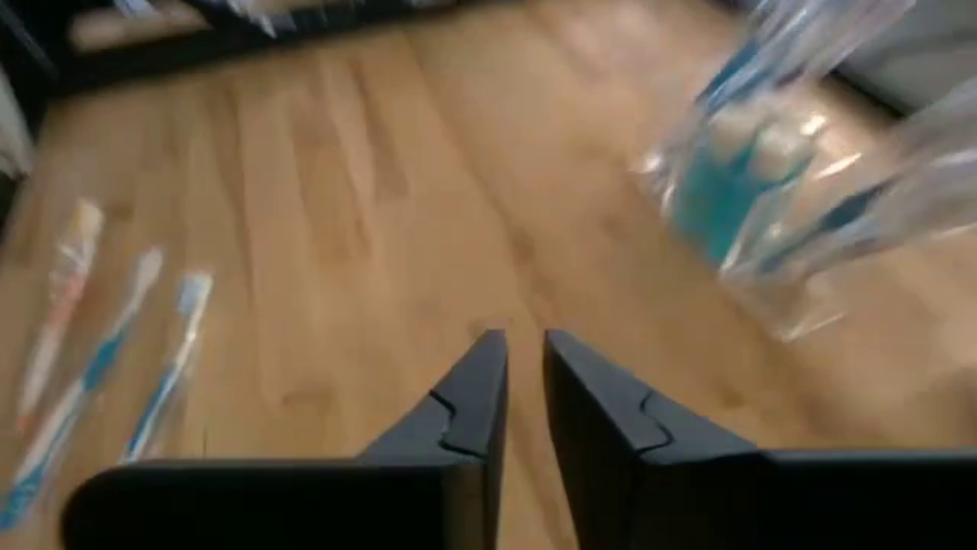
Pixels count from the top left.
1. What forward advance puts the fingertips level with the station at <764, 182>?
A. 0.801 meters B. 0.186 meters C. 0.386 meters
B
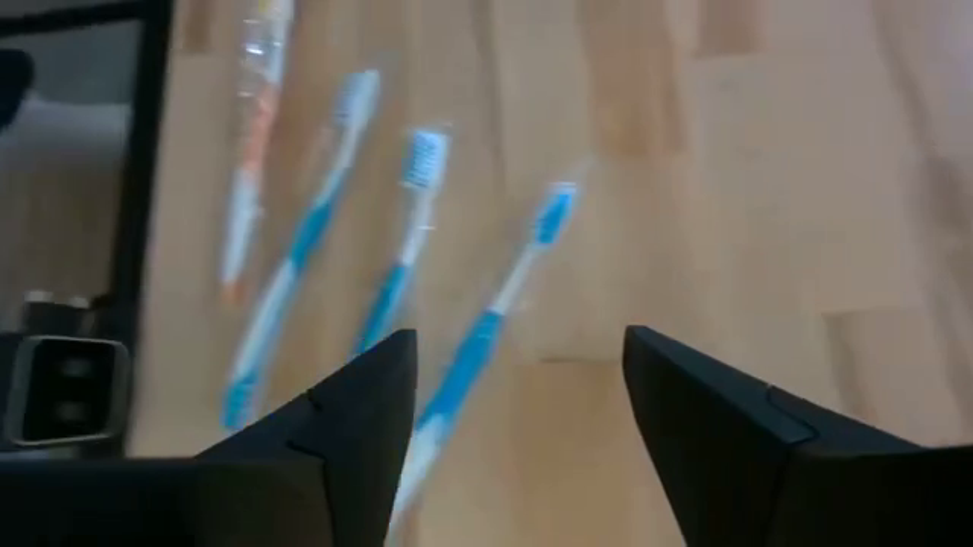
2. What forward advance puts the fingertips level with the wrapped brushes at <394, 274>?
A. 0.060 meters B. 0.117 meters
B
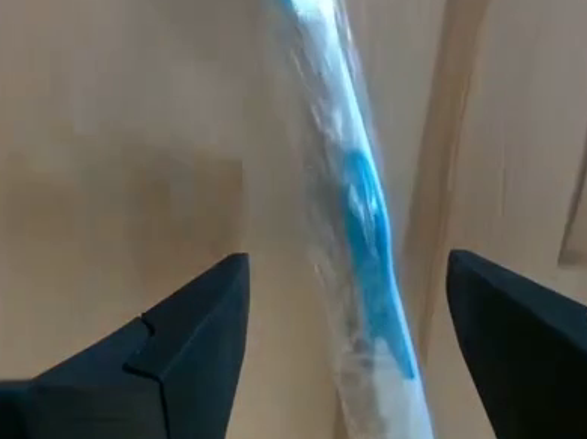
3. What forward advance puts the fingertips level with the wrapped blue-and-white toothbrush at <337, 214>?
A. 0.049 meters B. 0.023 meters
B
